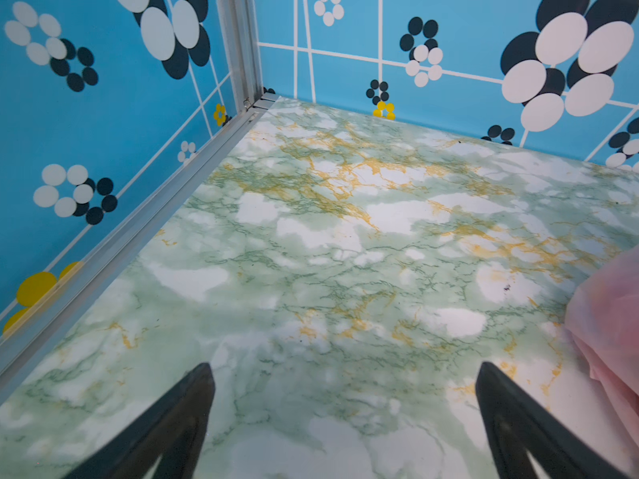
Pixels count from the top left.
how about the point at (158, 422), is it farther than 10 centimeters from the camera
No.
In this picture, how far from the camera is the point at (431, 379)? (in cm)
About 18.6 centimeters.
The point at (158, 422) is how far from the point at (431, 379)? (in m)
Approximately 0.170 meters.
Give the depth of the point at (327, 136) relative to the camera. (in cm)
Roughly 37.3 centimeters.
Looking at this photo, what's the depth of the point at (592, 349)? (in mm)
About 186 millimeters.
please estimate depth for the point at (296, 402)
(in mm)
The depth is 176 millimeters.
